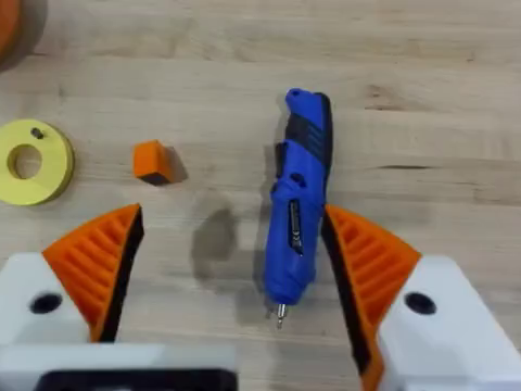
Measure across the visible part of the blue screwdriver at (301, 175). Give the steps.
Actual size ≈ 22.5 cm
Endpoints: (285, 316), (311, 92)
Size in the image = √((311 − 285)² + (316 − 92)²) = 226 px
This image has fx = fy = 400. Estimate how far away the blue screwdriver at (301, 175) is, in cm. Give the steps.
Distance from the camera = focal length × actual size ÷ size in the image = 400 × 22.5 ÷ 226 = 39.8 cm
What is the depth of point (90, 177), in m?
0.424
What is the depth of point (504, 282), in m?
0.406
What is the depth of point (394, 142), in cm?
42.0
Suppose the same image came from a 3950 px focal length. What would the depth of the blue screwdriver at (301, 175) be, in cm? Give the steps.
Distance from the camera = focal length × actual size ÷ size in the image = 3950 × 22.5 ÷ 226 = 393.3 cm
